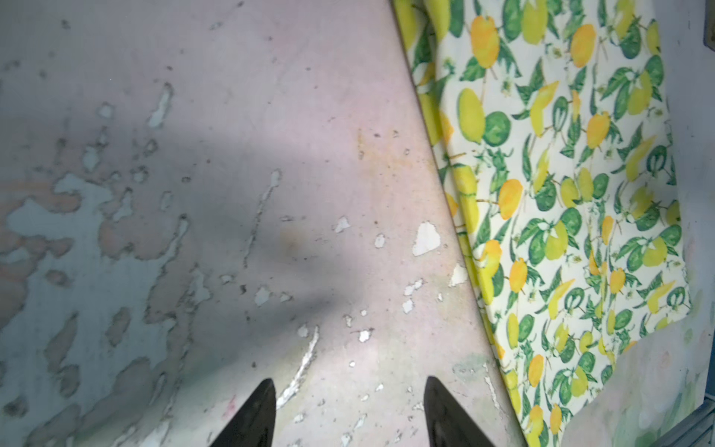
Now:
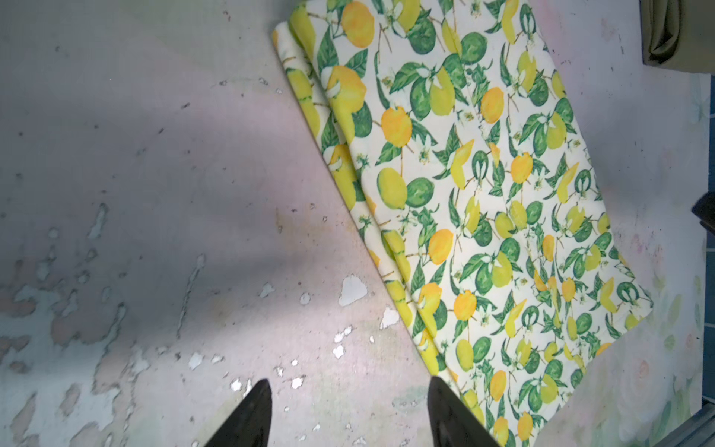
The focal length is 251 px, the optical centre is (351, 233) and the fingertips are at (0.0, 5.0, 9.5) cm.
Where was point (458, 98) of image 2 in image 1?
[550, 27]
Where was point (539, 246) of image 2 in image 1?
[599, 225]
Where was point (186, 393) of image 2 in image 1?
[250, 335]
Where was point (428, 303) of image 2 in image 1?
[488, 263]
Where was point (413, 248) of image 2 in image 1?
[484, 193]
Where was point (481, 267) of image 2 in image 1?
[536, 234]
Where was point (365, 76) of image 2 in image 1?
out of view
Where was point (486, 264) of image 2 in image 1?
[542, 231]
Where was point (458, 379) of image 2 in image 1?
[504, 356]
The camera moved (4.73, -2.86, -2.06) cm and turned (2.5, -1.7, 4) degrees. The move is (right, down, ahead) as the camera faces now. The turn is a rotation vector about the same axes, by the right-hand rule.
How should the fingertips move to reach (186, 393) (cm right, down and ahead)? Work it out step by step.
In image 1: (250, 335)
Lens distortion: small
Corrected for the turn = (250, 335) rotated by (-2.5, 1.7, -4) degrees = (264, 353)
Disparity in x = 264 − 186 = 78 px
Pixels from centre = 264 − 351 = -87 px
Depth = (focal length × move right − pixels from centre × move ahead) / disparity = (251 × 4.73 − (-87) × (-2.06)) / 78 = (1187.23 − 179.22) / 78 = 1008.01 / 78 = 12.9 cm
Right of the camera ≈ -8.5 cm
Down from the camera ≈ 7.7 cm
Offset = (right, down, depth) − fingertips = (-8.5, 7.7, 12.9) − (0.0, 5.0, 9.5) = (-8.5, 2.7, 3.4) cm
Would the fingertips close on that exact spot? no
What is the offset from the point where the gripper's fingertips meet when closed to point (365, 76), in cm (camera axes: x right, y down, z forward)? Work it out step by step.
In image 1: out of view, so can't triangulate
Depth by eye ≈ 14.1 cm
Right of the camera ≈ 0.8 cm
Down from the camera ≈ -8.3 cm
Offset = (right, down, depth) − fingertips = (0.8, -8.3, 14.1) − (0.0, 5.0, 9.5) = (0.8, -13.3, 4.6) cm
Would the fingertips close on that exact spot? no
